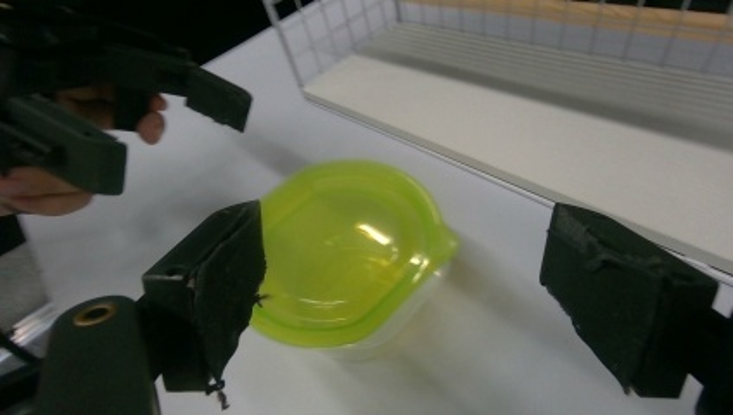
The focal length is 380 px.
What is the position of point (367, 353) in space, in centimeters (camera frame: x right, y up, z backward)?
(0.1, -7.8, -20.1)

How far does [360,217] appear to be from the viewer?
0.19 m

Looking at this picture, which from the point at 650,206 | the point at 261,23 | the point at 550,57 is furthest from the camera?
the point at 261,23

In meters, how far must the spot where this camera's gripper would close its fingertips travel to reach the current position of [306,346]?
0.07

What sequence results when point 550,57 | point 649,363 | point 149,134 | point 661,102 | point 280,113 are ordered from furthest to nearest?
1. point 280,113
2. point 550,57
3. point 661,102
4. point 149,134
5. point 649,363

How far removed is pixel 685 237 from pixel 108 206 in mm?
427

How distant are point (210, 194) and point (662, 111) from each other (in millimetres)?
345

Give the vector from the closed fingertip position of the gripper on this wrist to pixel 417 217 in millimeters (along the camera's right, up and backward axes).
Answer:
(15, 2, -62)

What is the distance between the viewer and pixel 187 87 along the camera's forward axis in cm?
21.9

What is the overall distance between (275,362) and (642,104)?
0.29 metres

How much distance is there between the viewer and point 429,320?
20.6 centimetres

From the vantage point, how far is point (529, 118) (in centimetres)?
27.6

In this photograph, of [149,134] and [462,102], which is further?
[462,102]

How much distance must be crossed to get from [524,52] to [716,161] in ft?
0.57

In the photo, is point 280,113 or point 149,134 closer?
point 149,134

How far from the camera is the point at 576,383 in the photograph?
171mm

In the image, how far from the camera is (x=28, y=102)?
5.93 inches

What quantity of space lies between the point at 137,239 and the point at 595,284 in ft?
1.06

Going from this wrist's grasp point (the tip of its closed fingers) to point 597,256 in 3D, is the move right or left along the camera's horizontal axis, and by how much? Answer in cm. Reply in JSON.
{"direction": "right", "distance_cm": 3.7}

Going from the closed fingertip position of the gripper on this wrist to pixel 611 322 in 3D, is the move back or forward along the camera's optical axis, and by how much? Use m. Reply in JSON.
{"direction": "back", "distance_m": 0.039}

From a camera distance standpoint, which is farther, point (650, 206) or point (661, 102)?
point (661, 102)

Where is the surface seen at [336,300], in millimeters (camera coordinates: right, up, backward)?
(-13, -40, -162)

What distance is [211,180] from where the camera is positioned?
335mm

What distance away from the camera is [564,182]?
0.757 feet

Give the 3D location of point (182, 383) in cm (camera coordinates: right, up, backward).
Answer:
(-3.4, -3.3, -7.0)

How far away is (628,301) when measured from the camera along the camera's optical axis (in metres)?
0.07

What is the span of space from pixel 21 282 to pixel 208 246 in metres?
0.33
